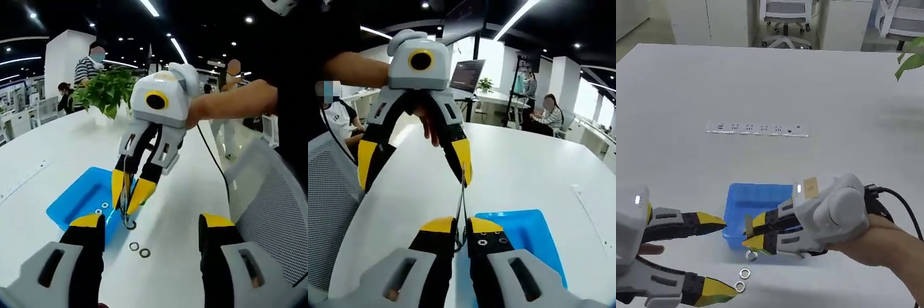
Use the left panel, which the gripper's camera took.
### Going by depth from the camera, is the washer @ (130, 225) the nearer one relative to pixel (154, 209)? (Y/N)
Y.

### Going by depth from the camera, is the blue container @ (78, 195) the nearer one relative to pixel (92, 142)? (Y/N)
Y.

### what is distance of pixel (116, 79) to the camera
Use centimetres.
62.6

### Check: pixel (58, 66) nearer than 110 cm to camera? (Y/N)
N.

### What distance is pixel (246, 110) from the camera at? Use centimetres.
23.3

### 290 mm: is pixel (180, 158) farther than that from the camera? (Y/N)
Y.

